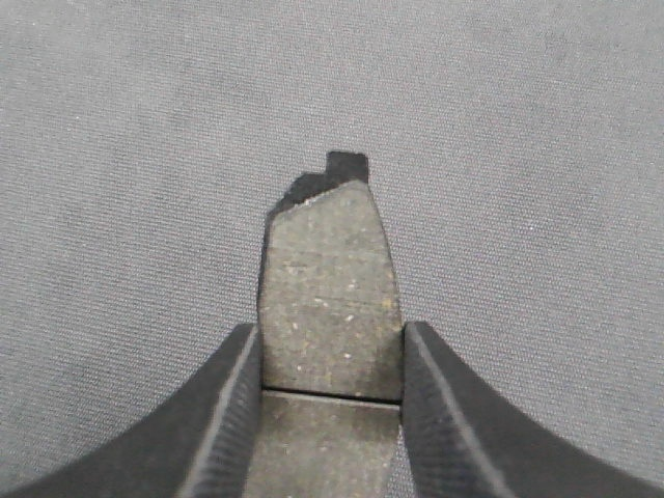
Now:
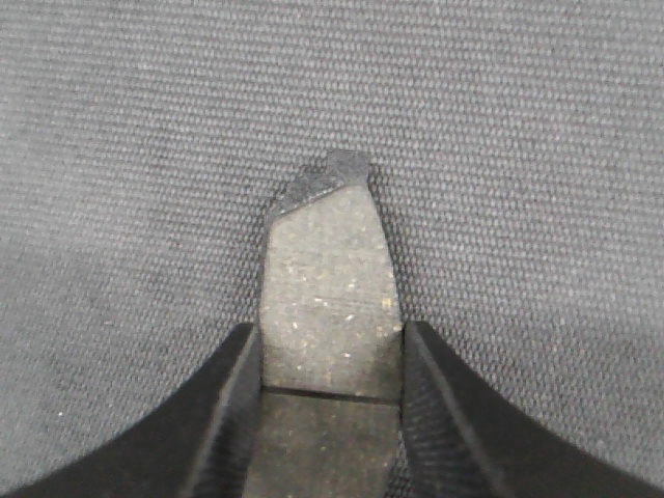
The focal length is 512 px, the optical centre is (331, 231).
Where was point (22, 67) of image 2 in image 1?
[108, 34]
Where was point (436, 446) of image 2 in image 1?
on the gripper
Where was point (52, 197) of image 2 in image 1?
[109, 86]
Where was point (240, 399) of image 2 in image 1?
on the gripper
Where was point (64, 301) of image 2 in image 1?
[103, 132]
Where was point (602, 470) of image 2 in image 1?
on the gripper
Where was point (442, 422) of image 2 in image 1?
on the gripper
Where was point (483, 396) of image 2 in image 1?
on the gripper
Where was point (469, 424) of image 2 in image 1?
on the gripper
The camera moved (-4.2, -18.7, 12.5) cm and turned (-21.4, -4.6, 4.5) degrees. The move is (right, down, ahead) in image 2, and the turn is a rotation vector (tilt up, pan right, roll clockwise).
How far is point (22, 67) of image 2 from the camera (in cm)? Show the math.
Match in image 1: (108, 34)
Lens distortion: small
Without the rotation = (108, 34) rotated by (21.4, 4.6, -4.5) degrees = (81, -199)
Disparity in y = -199 − 67 = -266 px
Pixels from centre = -199 − 231 = -430 px
Depth = (focal length × move down − pixels from centre × move ahead) ÷ disparity = (512 × (-18.7) − (-430) × 12.5) ÷ (-266) = (-9574.4 − (-5375)) ÷ (-266) = -4199.4 ÷ (-266) = 15.8 cm
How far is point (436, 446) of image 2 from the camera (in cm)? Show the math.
Match in image 1: it moves with the camera, so can't triangulate
Depth ≈ 9.0 cm
